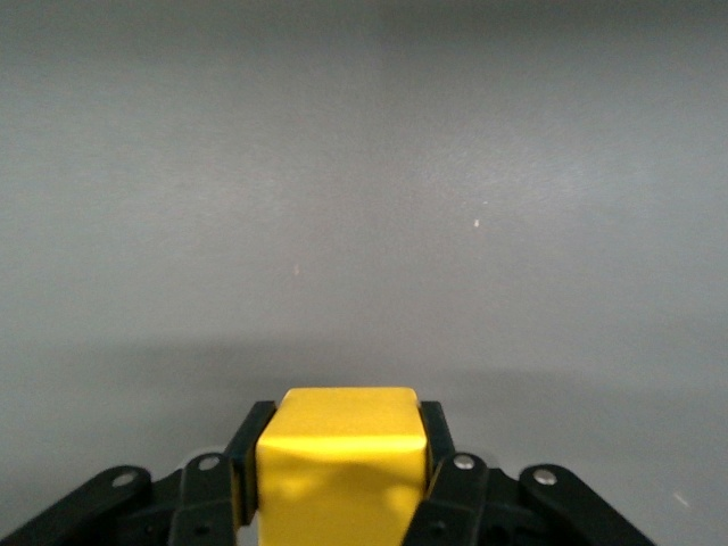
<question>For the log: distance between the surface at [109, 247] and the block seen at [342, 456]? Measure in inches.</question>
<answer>10.0 inches</answer>
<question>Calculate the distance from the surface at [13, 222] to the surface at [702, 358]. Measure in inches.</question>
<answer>19.0 inches</answer>
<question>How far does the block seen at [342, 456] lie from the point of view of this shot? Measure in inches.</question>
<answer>5.0 inches</answer>
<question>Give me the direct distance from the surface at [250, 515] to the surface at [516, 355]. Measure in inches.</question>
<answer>8.5 inches</answer>
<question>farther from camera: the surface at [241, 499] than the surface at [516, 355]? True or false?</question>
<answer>false</answer>
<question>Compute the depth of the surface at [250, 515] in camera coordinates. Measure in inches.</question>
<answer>5.2 inches</answer>
